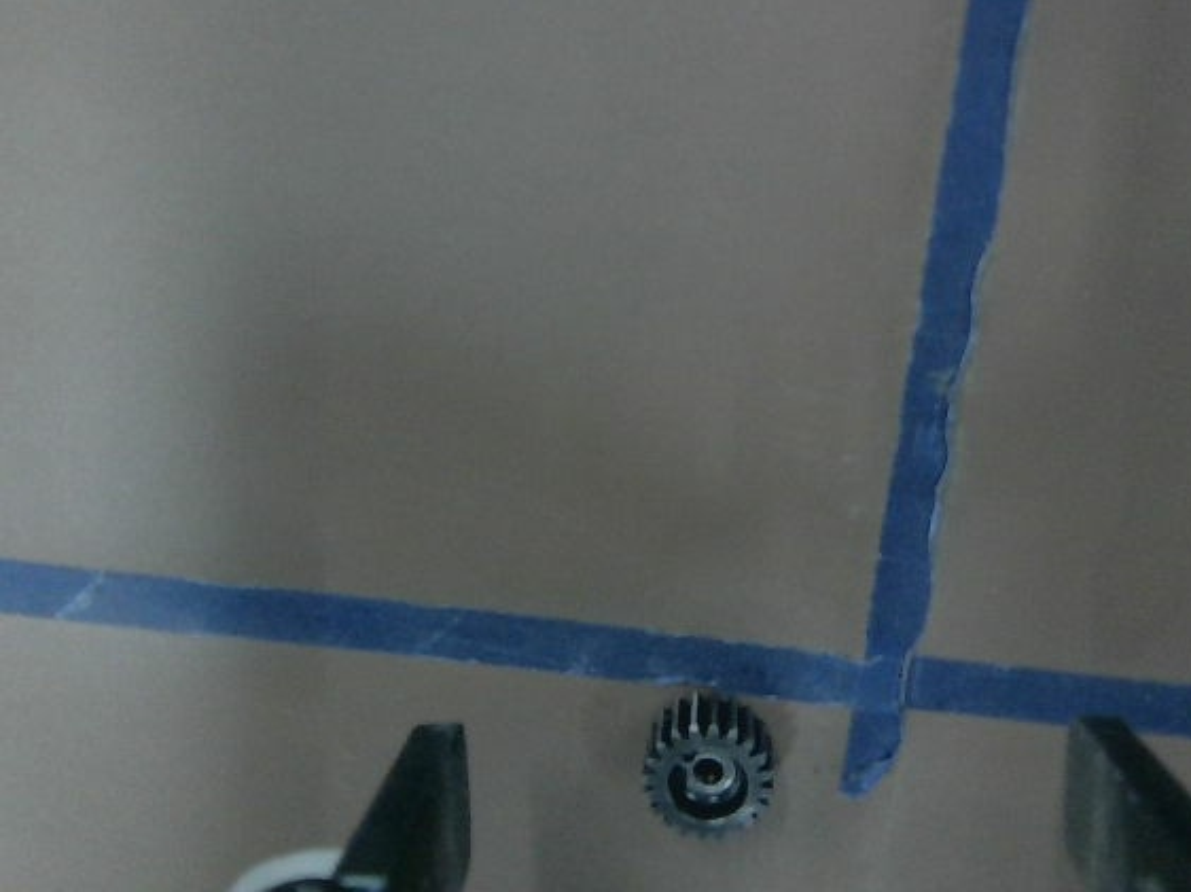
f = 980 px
1. I need the width of the gear. I need it in cm. Reply in plain English.
2.2 centimetres, roughly.
2. In this picture, how far from the camera is the gear in cm? Reply in plain English.
It's about 16.7 centimetres away.
